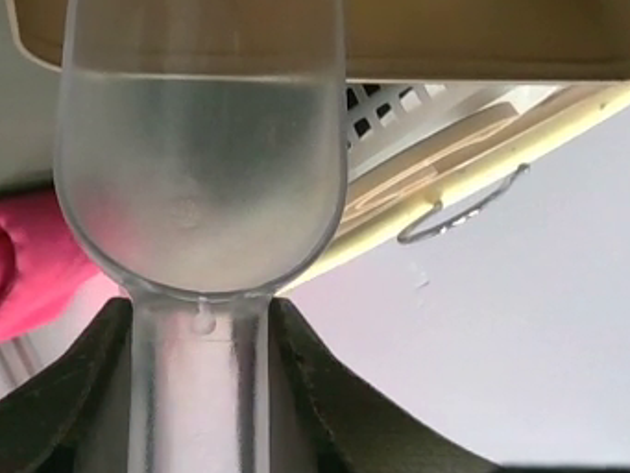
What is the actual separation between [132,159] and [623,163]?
0.424 metres

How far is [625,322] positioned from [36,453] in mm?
482

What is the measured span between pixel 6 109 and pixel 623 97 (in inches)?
10.91

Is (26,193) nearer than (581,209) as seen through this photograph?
Yes

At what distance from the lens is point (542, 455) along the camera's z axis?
1.732 feet

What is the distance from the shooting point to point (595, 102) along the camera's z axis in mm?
341

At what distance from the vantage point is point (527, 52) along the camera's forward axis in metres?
0.215

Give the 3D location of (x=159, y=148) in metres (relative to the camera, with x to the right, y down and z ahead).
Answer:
(-0.027, -0.015, 0.123)

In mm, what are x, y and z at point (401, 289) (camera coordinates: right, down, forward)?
(63, 39, 555)

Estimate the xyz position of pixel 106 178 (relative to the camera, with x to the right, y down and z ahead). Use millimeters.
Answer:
(-36, -10, 123)

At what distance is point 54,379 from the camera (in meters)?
0.095

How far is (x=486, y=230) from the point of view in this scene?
524 mm

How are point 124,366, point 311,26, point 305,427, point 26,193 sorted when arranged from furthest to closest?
point 26,193 → point 311,26 → point 124,366 → point 305,427

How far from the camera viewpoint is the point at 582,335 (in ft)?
1.662

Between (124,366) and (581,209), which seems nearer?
(124,366)

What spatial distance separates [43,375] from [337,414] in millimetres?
41

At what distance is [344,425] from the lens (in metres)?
0.086

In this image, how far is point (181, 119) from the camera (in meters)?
0.125

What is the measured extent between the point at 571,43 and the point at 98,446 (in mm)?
187

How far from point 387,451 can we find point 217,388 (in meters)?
0.050

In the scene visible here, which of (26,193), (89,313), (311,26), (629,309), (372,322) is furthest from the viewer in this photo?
(89,313)

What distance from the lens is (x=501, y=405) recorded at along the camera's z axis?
21.09 inches

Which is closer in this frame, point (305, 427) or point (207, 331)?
point (305, 427)
